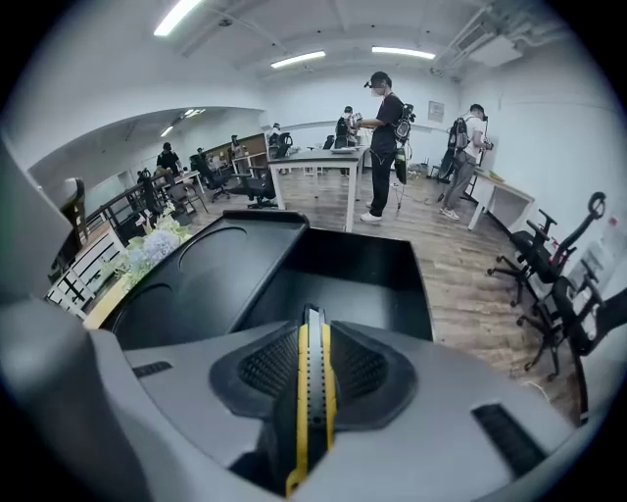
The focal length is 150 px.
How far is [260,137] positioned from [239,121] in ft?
3.516

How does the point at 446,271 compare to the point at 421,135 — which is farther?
the point at 421,135

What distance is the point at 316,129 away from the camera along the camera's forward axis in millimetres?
3749

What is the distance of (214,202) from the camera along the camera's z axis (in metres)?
2.882

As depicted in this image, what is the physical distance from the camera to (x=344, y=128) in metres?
2.572

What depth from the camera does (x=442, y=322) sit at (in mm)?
726

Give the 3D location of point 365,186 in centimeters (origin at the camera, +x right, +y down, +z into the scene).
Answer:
(104.6, -125.7, 275.7)

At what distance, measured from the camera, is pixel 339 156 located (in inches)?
43.48

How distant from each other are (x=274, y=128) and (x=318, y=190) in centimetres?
269.2

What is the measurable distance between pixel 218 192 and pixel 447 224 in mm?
4503

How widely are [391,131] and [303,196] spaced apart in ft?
5.617

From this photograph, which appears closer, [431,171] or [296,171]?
[431,171]

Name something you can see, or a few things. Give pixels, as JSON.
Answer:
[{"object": "yellow-and-black utility knife", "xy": [312, 392]}]

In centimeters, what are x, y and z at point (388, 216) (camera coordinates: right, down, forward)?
(97.4, -43.4, 179.2)

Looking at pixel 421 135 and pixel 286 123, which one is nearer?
pixel 421 135

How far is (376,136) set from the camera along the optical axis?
3.964 ft

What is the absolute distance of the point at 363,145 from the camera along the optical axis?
126.39 inches

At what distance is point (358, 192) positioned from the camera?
2.228 m
